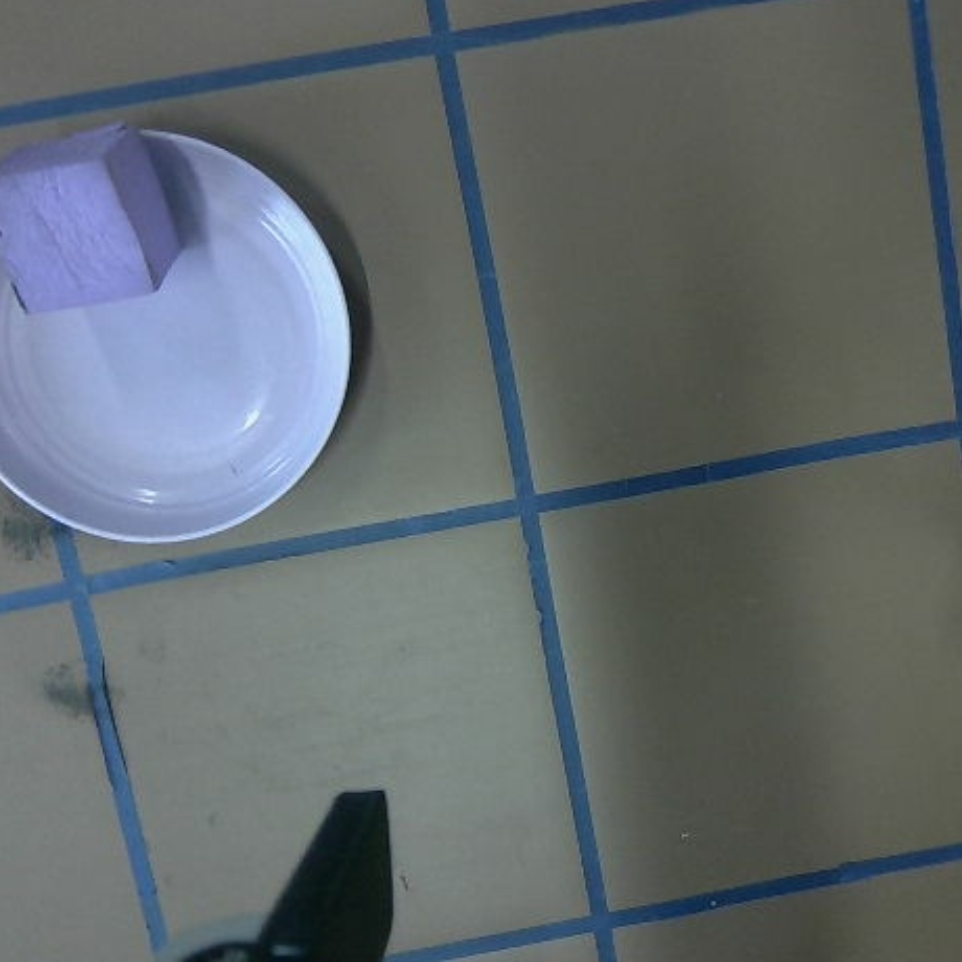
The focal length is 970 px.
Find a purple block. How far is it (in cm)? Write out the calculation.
Location: (78, 218)
Opposite edges: (1, 248), (163, 194)
Apparent span = sqrt((163 - 1)^2 + (248 - 194)^2) = 171 px
Physical span: about 7.4 cm
Distance from the camera = focal length * physical span / apparent span = 970 * 7.4 / 171 = 42.0 cm
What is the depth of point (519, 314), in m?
0.505
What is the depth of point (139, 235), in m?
0.431
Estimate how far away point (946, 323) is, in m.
0.516
